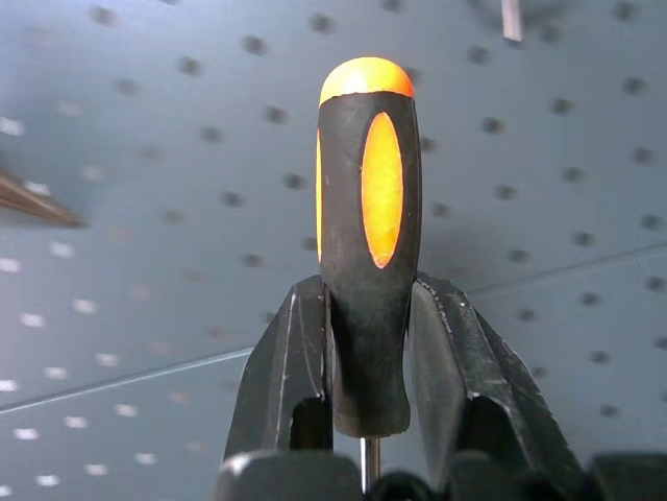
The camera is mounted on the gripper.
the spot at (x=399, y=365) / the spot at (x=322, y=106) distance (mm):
61
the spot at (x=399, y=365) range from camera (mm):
94
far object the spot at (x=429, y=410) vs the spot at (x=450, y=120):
spot at (x=450, y=120)
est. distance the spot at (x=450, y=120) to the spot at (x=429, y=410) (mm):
99
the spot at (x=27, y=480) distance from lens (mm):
182
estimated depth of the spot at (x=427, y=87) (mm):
136
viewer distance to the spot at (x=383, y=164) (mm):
85
